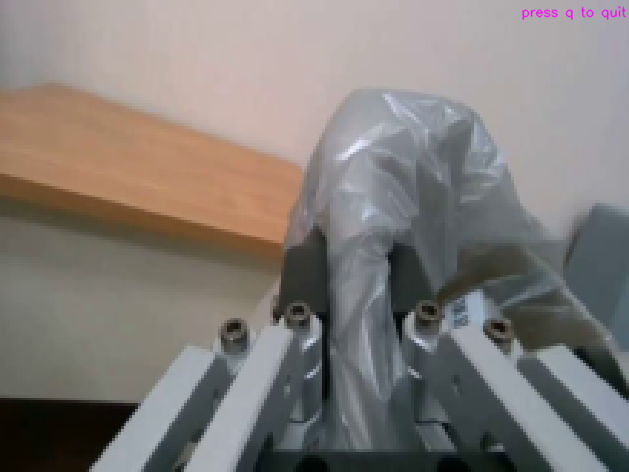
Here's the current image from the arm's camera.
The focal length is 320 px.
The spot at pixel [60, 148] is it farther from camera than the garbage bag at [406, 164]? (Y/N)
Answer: Y.
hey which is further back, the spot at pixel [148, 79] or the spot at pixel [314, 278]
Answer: The spot at pixel [148, 79].
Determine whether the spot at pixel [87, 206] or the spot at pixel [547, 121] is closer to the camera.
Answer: The spot at pixel [87, 206].
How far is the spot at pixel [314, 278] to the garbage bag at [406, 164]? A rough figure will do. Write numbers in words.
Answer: Forty-six millimetres.
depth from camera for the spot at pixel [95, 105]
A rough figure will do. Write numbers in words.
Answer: Four hundred forty-six millimetres.
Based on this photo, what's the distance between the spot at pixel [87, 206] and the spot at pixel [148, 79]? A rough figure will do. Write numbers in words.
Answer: Three hundred forty-five millimetres.
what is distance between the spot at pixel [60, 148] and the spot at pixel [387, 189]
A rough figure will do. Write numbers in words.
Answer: Three hundred one millimetres.
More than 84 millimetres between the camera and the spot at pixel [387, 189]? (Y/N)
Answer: Y.
